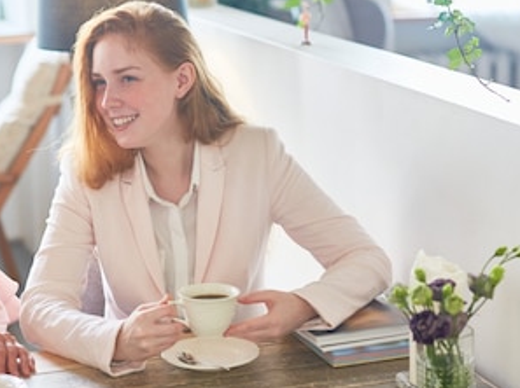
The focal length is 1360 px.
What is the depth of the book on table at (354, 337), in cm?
229.5
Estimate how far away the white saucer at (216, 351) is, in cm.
225.6
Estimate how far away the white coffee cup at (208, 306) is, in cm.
222.5
